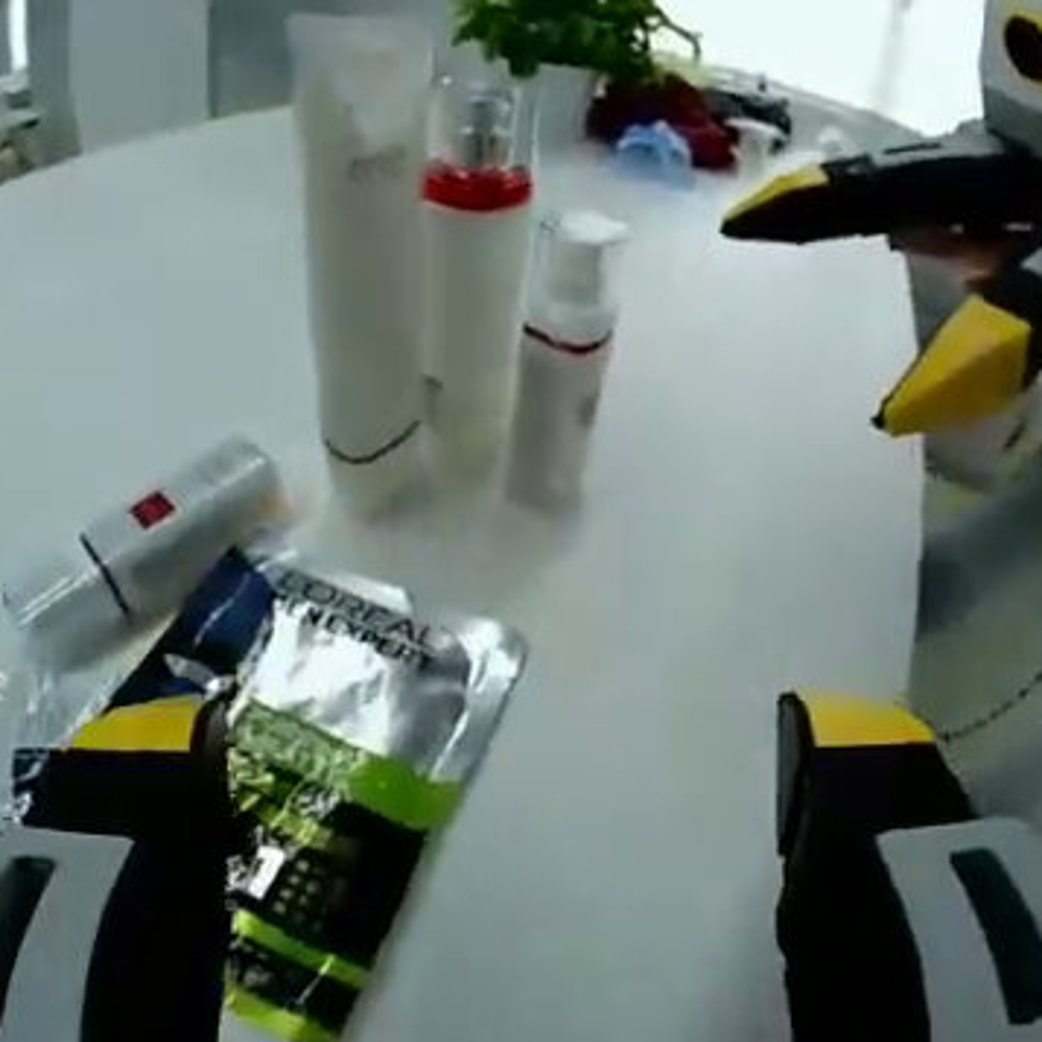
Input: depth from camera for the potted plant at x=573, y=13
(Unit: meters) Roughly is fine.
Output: 0.75 m
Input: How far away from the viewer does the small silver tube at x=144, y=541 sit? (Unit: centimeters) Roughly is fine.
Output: 19 cm
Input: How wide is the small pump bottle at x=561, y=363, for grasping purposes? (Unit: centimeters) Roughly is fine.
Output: 3 cm
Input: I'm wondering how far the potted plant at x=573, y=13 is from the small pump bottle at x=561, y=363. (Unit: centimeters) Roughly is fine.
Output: 81 cm
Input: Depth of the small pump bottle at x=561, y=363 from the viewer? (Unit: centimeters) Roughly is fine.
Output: 22 cm
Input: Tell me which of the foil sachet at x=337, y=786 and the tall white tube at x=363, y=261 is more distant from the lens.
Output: the tall white tube
